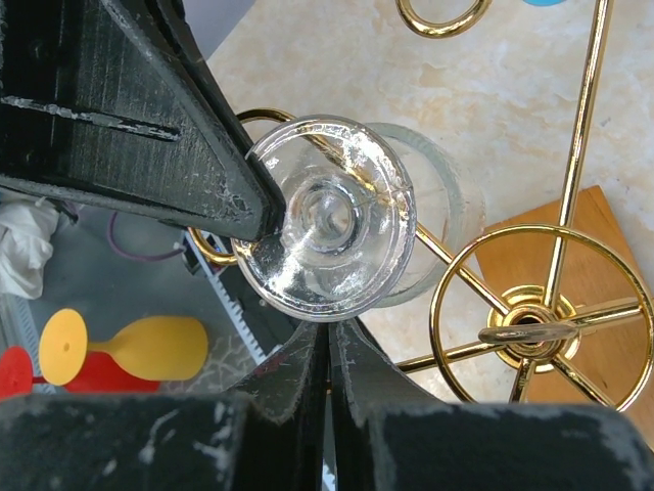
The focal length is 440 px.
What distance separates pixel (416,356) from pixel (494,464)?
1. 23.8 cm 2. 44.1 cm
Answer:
2. 44.1 cm
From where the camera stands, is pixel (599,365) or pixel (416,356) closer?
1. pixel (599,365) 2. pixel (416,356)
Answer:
1. pixel (599,365)
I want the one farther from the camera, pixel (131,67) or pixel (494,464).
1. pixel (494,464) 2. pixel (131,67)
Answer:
2. pixel (131,67)
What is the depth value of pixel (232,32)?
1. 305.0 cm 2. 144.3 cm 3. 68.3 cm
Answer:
3. 68.3 cm
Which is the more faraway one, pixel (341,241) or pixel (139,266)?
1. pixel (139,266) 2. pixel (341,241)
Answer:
1. pixel (139,266)
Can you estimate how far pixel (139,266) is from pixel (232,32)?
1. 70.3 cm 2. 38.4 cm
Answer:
2. 38.4 cm
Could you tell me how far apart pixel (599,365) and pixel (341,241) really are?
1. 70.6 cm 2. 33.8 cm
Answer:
2. 33.8 cm
